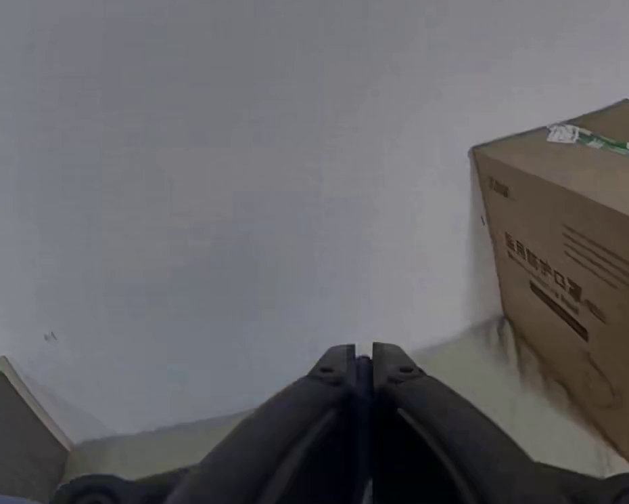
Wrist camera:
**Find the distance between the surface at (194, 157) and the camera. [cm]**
Estimated at 80.3 centimeters.

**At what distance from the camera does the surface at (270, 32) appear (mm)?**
707 millimeters, roughly.

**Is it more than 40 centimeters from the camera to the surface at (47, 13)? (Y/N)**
Y

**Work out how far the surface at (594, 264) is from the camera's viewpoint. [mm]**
Depth: 492 millimeters.

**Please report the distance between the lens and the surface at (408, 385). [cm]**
I'd estimate 8.7 centimeters.

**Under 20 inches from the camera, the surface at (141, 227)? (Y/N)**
N

